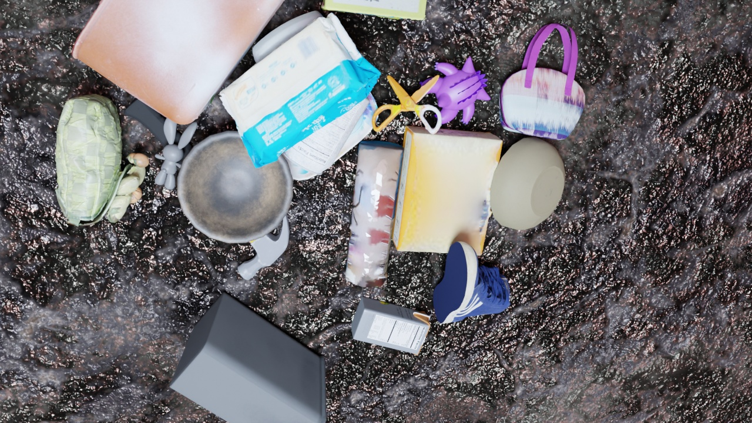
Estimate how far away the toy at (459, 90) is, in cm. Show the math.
Edges: (467, 58), (467, 123)
True span across the line of sight ≈ 9.9 cm
Span in the image = 123 - 58 = 65 px
Focal length ≈ 540 px
Depth = focal length × true span / span in the image = 540 × 9.9 / 65 = 82.2 cm
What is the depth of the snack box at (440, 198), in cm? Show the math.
Edges: (454, 130), (439, 253)
True span across the line of sight ≈ 19.8 cm
Span in the image = √((454 - 439)² + (253 - 130)²) = 124 px
Depth = focal length × true span / span in the image = 540 × 19.8 / 124 = 86.2 cm
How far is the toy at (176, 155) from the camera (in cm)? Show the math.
Edges: (192, 122), (168, 189)
True span across the line of sight ≈ 10.5 cm
Span in the image = √((192 - 168)² + (189 - 122)²) = 71 px
Depth = focal length × true span / span in the image = 540 × 10.5 / 71 = 79.9 cm
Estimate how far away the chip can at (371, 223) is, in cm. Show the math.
Edges: (382, 141), (361, 287)
True span across the line of sight ≈ 23.6 cm
Span in the image = √((382 - 361)² + (287 - 141)²) = 148 px
Depth = focal length × true span / span in the image = 540 × 23.6 / 148 = 86.1 cm
